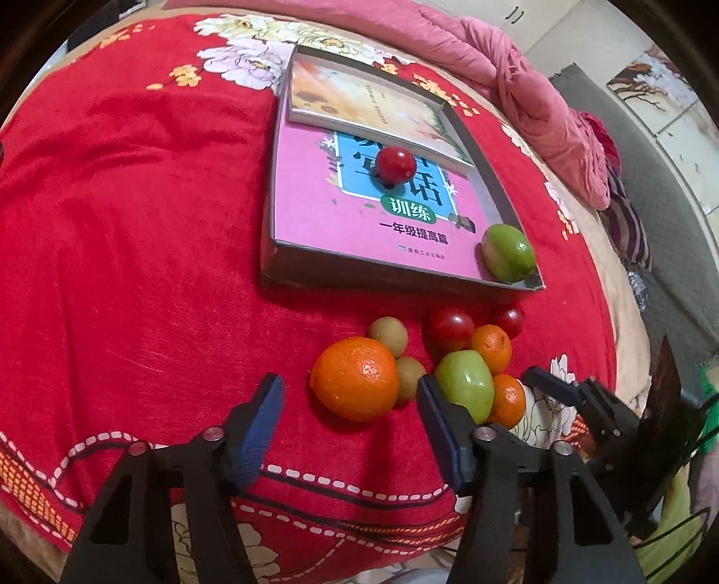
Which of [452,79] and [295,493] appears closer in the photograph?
[295,493]

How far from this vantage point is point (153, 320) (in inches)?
4.16

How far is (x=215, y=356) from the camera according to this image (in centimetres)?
11.4

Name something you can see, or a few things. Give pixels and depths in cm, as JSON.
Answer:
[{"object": "red cloth", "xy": [134, 225], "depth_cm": 11.4}, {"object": "green fruit", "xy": [465, 387], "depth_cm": 14.8}]

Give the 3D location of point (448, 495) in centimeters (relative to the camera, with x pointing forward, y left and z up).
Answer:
(14.7, -6.3, -12.6)

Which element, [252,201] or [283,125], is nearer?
[252,201]

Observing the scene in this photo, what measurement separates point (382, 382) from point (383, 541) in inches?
4.39

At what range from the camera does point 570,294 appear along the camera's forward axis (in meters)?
0.288

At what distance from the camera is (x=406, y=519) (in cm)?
13.2

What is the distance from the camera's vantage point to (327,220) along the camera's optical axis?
0.537 ft

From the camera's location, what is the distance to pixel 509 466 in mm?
58

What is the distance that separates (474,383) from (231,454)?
0.135m

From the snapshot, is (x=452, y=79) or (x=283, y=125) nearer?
(x=283, y=125)

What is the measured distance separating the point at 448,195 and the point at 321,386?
210 mm

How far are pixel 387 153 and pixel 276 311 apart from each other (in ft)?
0.459

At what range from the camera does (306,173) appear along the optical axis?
171mm

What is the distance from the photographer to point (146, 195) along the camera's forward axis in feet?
0.406

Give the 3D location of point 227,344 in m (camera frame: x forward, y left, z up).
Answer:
(0.118, 0.058, -0.017)
